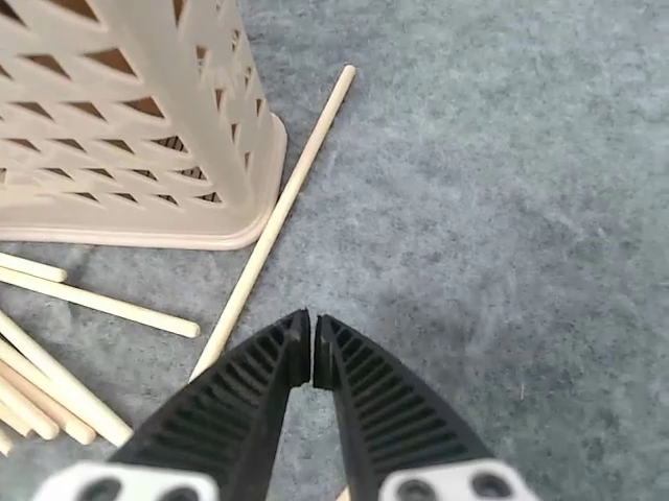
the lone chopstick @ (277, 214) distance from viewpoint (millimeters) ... 197
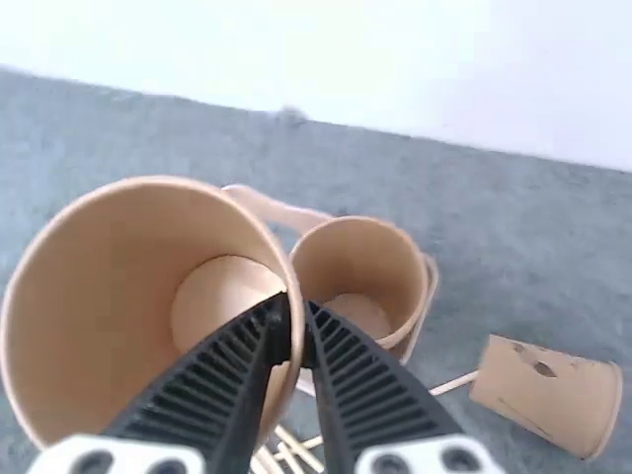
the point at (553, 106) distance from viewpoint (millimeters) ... 464
